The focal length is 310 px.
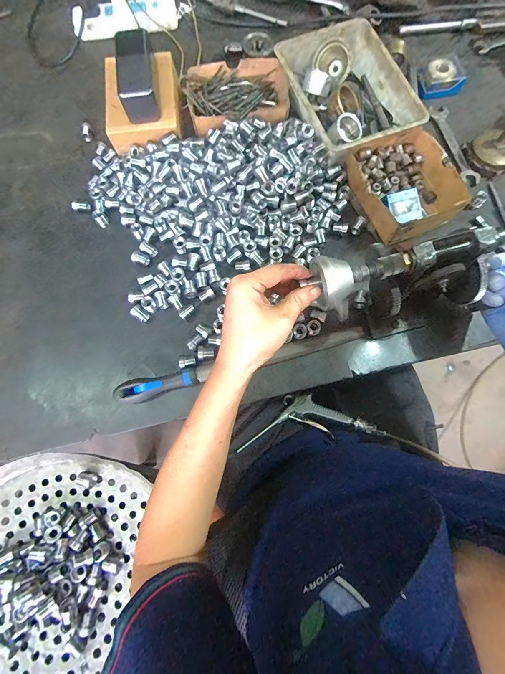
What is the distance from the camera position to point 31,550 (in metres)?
0.415

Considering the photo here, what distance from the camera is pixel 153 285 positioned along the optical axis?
47.0 centimetres

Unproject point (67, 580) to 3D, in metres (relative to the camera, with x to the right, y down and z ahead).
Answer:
(-0.244, 0.322, 0.407)

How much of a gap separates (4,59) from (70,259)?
49.3 cm

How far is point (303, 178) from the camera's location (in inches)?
19.42

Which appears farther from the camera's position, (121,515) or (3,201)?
(3,201)

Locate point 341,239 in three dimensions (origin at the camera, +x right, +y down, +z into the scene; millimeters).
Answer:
(143, -158, 498)

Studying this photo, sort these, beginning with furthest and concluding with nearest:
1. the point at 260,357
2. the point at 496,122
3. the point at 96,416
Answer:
the point at 496,122
the point at 96,416
the point at 260,357

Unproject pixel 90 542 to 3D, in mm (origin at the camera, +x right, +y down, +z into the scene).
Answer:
(-223, 283, 425)

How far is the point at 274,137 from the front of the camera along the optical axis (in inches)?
19.95

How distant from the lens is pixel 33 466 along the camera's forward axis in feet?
1.517

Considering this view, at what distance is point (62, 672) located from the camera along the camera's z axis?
1.293 feet

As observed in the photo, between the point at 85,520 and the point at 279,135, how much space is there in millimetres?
658

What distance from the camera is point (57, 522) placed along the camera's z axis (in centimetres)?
43.4

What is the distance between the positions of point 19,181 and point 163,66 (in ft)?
1.066

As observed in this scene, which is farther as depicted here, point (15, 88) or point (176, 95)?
point (15, 88)

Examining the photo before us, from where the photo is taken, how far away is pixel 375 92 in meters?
0.552

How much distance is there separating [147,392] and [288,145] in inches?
17.70

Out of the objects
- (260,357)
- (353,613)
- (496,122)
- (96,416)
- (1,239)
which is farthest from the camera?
(496,122)

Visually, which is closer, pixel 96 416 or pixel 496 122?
pixel 96 416

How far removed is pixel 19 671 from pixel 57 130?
84.6 cm

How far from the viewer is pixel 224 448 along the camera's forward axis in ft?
1.008

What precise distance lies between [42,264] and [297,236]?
417 mm
